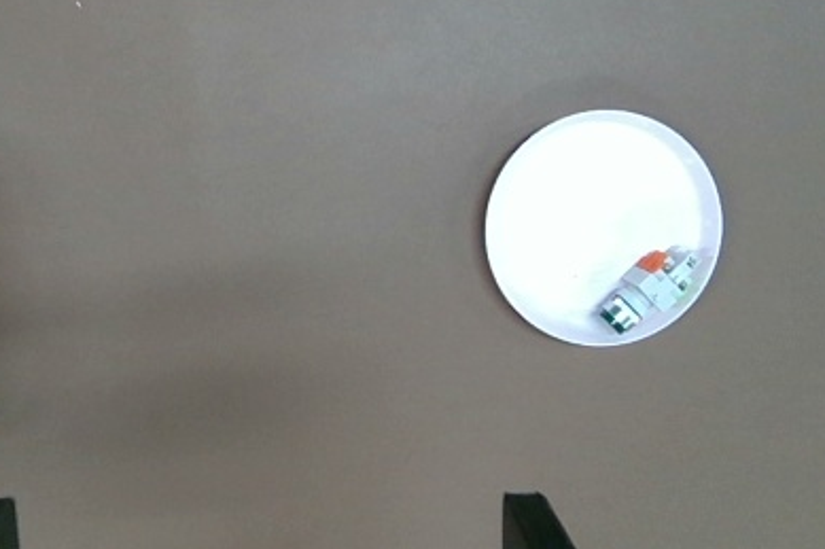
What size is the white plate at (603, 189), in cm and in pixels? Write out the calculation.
Actual size ~ 18.3 cm
Edges: (486, 227), (722, 227)
Size in pixels = 722 - 486 = 236 px
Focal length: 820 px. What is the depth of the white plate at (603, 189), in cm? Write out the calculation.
Depth = focal length * actual size / size in pixels = 820 * 18.3 / 236 = 63.6 cm
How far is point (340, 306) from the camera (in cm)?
66.0
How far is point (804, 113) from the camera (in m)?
0.643
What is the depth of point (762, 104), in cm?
64.3
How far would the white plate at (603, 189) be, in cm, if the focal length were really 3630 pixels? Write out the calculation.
Depth = focal length * actual size / size in pixels = 3630 * 18.3 / 236 = 281.5 cm
